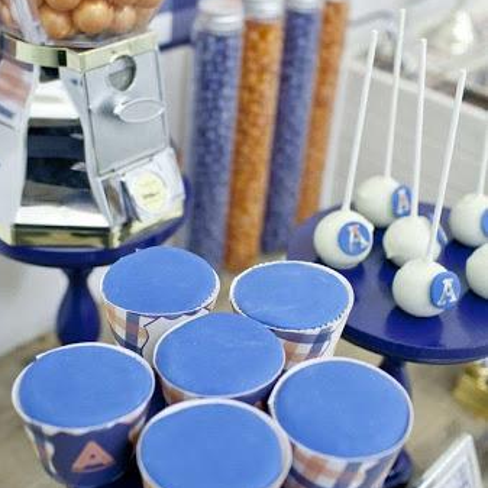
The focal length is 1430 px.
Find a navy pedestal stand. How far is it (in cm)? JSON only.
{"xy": [76, 272], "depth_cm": 106.5}
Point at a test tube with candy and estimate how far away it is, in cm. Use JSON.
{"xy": [254, 125], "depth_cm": 120.1}
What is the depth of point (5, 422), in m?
1.094
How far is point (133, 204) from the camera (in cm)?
99.8
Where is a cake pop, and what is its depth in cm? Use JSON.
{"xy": [423, 271], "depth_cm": 92.3}
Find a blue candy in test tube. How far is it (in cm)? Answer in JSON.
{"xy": [215, 122], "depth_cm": 117.0}
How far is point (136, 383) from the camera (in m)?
0.798
